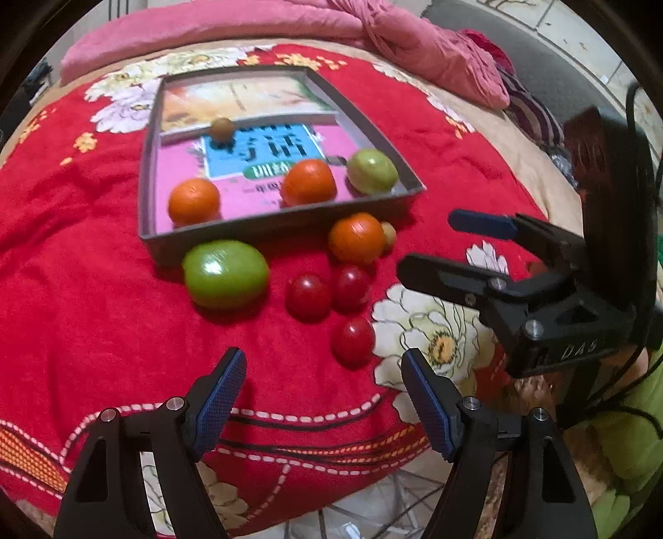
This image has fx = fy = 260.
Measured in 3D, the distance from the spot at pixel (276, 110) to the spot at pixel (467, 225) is 23.1 centimeters.
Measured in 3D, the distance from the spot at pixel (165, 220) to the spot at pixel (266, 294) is 9.7 centimeters.
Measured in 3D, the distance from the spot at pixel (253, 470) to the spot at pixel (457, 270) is 15.7 centimeters.
